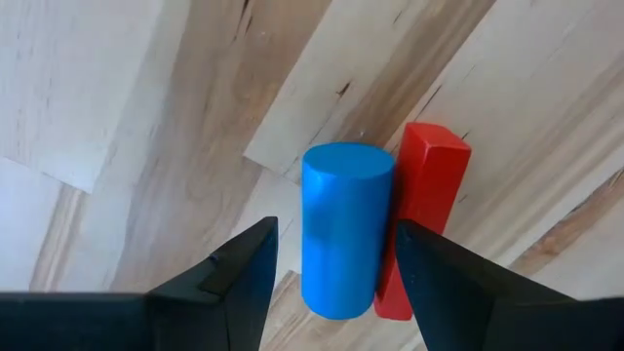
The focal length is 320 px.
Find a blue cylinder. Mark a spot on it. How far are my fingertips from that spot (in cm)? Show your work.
Where the fingertips would meet: pixel (343, 233), depth ≈ 11.0 cm
Blue cylinder: pixel (347, 167), depth ≈ 9.8 cm
Ahead = object depth - fingertip depth = 9.8 - 11.0 = -1.2 cm
Right of the fingertips ≈ 0.0 cm
Down from the fingertips ≈ -2.3 cm
Distance = √(ahead² + right² + down²) = √((-1.2)² + 0.0² + (-2.3)²) = 2.6 cm
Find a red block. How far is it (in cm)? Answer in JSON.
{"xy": [434, 151], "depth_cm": 9.3}
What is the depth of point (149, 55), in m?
0.10
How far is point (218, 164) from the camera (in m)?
0.12
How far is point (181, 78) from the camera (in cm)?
10.7
